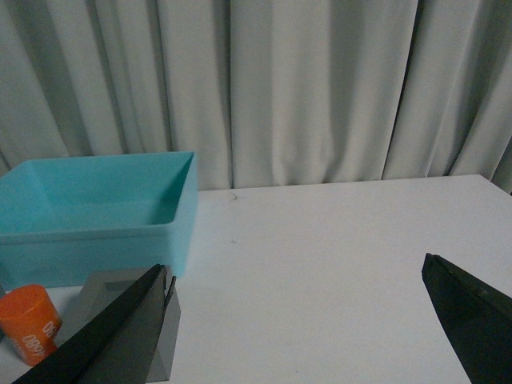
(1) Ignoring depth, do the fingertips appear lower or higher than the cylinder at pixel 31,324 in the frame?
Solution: higher
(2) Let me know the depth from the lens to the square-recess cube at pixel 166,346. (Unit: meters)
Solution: 0.336 metres
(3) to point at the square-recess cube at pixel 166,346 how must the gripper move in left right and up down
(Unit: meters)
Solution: left by 0.104 metres and down by 0.237 metres
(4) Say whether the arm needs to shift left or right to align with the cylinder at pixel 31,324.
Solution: left
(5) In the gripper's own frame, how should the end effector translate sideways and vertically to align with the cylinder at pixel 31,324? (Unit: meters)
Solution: left by 0.238 metres and down by 0.206 metres
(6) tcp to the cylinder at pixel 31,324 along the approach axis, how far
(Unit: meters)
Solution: 0.137 metres
